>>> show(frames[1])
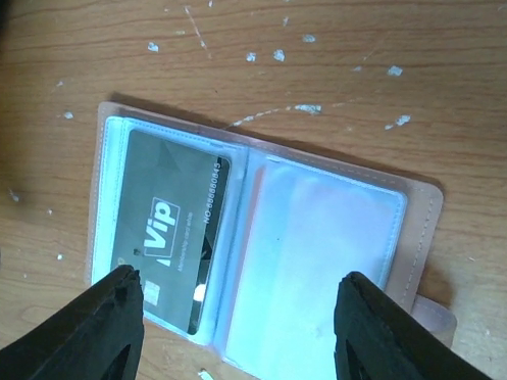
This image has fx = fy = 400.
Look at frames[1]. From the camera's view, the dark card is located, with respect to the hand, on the left.
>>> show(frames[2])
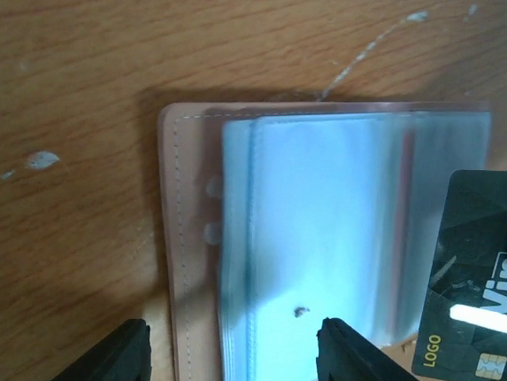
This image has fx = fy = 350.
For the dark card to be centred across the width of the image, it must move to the left.
